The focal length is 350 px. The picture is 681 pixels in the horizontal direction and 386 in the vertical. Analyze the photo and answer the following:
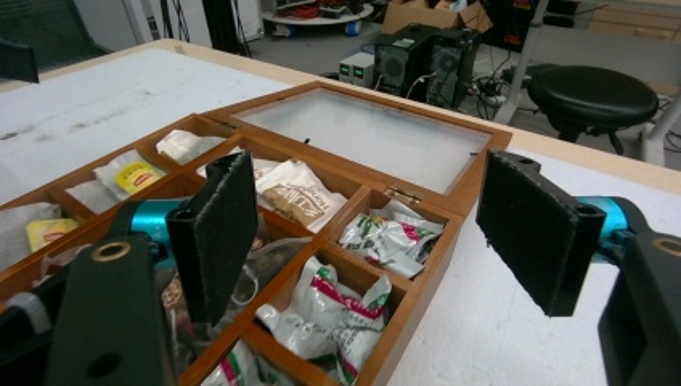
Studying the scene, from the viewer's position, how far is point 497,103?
1.74 meters

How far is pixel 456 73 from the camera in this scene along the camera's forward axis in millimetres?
1587

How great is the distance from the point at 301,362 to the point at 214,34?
1.46 metres

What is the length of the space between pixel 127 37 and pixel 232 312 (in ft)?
7.35

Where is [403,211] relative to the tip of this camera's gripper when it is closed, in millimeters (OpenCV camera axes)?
(33, 6, 118)

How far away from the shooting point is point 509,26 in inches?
93.73

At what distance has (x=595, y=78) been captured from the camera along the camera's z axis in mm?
986

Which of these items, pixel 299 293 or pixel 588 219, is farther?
pixel 299 293

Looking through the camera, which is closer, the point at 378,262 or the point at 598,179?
the point at 378,262

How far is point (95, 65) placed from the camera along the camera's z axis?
0.57 meters

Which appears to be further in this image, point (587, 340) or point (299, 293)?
point (587, 340)

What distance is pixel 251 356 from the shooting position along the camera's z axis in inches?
6.20

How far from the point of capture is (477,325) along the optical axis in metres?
0.22

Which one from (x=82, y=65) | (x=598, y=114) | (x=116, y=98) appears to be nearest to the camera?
(x=116, y=98)

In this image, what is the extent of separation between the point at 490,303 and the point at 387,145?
184 millimetres

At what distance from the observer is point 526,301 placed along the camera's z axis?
23.3cm

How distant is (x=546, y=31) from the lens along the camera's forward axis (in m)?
1.47

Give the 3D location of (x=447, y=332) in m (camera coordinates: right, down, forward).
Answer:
(0.066, 0.087, 0.217)

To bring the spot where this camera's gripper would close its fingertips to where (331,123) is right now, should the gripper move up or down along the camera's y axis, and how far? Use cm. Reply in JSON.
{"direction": "up", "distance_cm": 8.5}

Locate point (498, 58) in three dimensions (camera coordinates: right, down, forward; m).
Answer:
(1.039, -0.877, 2.281)

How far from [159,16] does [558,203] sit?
7.282ft

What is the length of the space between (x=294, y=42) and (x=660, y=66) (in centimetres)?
203.7

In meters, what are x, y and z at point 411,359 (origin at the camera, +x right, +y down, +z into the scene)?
(0.042, 0.098, 0.203)

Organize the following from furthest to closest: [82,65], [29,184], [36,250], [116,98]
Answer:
1. [82,65]
2. [116,98]
3. [29,184]
4. [36,250]

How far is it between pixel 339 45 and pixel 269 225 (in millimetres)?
2479

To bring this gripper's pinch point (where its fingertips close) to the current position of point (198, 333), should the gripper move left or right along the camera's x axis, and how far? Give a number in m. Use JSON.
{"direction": "left", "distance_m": 0.081}

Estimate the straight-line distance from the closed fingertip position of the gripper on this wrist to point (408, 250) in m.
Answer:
0.10
